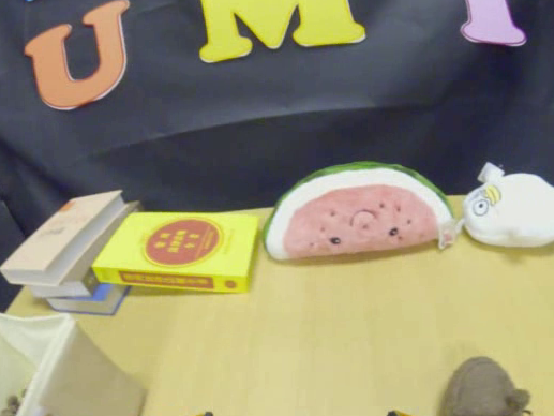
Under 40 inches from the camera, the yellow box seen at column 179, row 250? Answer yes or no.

Yes

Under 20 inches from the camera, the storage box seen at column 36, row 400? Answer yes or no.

Yes

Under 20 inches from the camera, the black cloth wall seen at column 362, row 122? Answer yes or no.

No

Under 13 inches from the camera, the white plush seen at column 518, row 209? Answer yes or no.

No

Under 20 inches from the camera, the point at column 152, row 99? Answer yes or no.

No

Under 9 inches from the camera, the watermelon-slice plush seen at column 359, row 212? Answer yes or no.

No

